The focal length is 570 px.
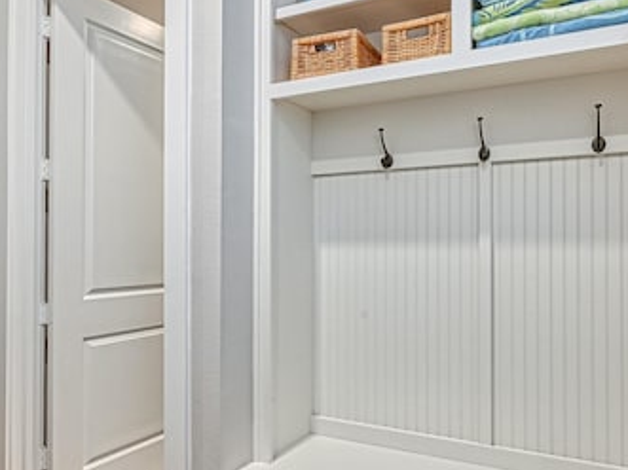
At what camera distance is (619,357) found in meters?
1.47

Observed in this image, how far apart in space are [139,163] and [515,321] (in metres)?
1.74

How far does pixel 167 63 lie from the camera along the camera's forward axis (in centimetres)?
170

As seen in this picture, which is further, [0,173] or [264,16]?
[0,173]

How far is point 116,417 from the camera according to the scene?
247 centimetres

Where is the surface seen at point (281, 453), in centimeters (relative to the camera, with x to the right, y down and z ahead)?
(-10, 68, 177)

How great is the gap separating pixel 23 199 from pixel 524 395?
5.96 feet

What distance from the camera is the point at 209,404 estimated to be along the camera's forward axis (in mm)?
1607

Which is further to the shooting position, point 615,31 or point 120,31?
point 120,31

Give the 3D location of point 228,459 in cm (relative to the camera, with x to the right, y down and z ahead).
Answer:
(-24, 63, 161)

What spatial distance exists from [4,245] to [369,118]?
1363 mm

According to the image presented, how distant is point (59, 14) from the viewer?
2192 millimetres

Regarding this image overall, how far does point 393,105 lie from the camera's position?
1.79 meters

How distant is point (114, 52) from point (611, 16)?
76.9 inches

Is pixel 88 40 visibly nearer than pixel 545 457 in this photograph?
No

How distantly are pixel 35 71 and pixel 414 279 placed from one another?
5.11 feet

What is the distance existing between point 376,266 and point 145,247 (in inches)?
47.6

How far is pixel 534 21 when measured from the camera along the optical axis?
1349 millimetres

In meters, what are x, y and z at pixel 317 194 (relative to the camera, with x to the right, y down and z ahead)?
(0.02, -0.14, 1.94)

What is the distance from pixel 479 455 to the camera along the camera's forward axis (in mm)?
1652

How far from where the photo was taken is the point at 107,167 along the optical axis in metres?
2.40

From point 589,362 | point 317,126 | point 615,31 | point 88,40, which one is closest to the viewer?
point 615,31

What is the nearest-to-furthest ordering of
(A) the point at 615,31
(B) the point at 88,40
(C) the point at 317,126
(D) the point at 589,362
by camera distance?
(A) the point at 615,31
(D) the point at 589,362
(C) the point at 317,126
(B) the point at 88,40
